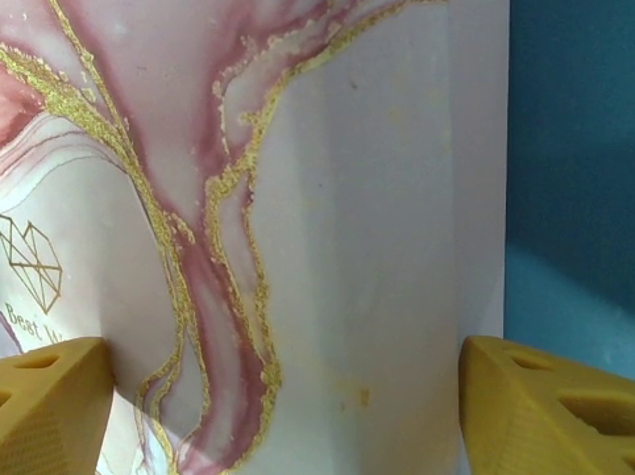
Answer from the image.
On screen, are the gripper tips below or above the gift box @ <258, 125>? The gripper tips appear below the gift box @ <258, 125> in the image.
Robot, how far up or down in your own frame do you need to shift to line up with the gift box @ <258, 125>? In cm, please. Estimate: 5.4 centimetres up.
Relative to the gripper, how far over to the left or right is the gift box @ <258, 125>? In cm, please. Best guess: 0.3 centimetres to the left.
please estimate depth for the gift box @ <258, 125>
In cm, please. The gift box @ <258, 125> sits about 5.0 centimetres away.
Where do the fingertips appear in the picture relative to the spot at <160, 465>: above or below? The fingertips appear above the spot at <160, 465> in the picture.
